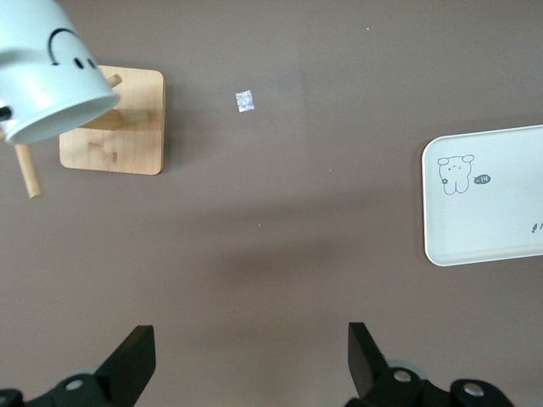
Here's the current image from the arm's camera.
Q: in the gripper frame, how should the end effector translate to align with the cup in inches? left 6.0 / up 5.6
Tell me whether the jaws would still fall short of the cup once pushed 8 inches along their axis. No
